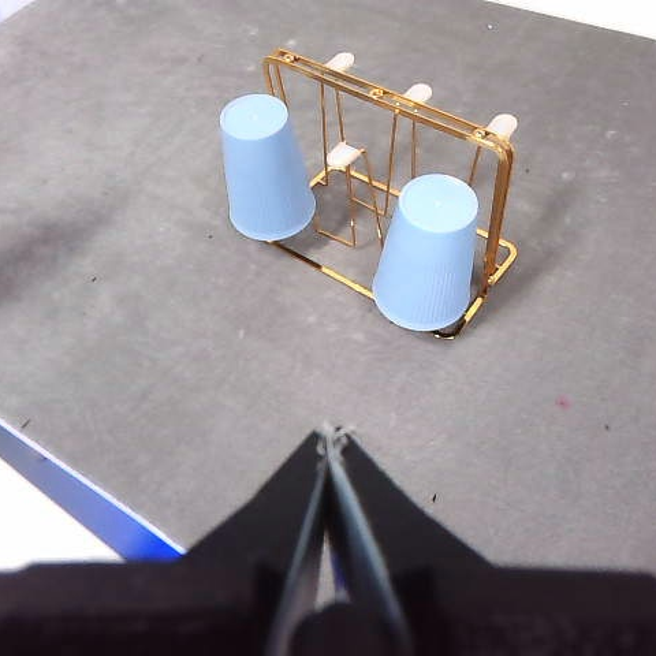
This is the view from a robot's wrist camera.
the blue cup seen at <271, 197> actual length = 12.1 cm
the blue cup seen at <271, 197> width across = 6.4 cm
